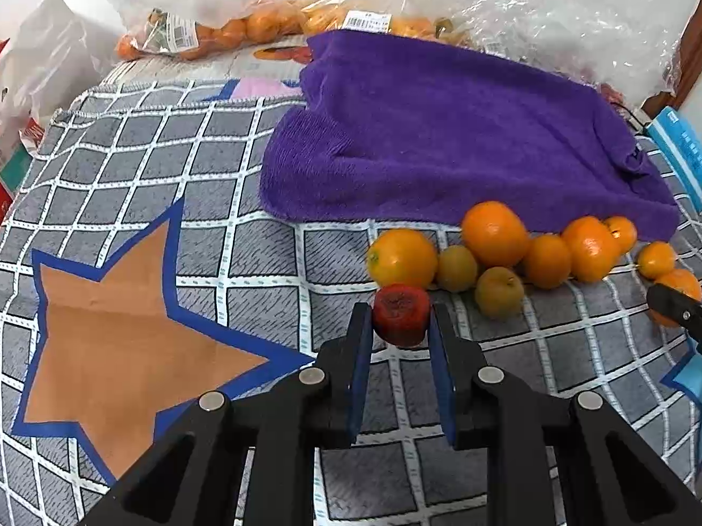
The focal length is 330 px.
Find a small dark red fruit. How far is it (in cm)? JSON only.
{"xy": [399, 315], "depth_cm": 11.0}
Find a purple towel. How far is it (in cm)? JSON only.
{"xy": [408, 129], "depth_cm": 24.8}
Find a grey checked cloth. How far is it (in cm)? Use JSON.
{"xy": [131, 149], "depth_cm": 18.7}
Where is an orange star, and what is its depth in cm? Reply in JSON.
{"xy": [167, 366], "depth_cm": 11.5}
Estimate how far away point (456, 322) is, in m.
0.167
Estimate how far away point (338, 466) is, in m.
0.108
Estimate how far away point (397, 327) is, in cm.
10.9
